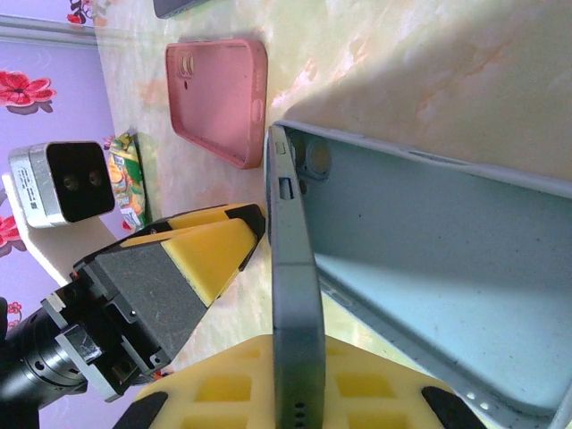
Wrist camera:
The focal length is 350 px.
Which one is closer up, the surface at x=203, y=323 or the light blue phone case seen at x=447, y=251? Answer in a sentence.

Comparing the surface at x=203, y=323 with the light blue phone case seen at x=447, y=251, the nearer to the camera is the light blue phone case seen at x=447, y=251.

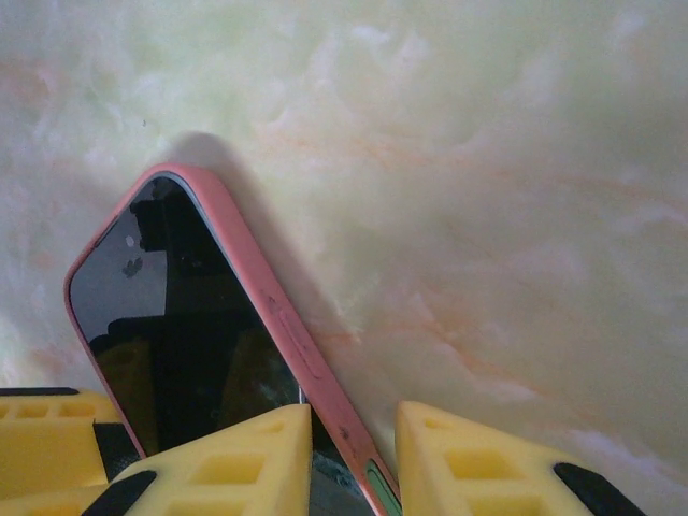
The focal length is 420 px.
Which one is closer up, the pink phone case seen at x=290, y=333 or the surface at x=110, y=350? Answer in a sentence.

Comparing the pink phone case seen at x=290, y=333 with the surface at x=110, y=350, the nearer to the camera is the pink phone case seen at x=290, y=333.

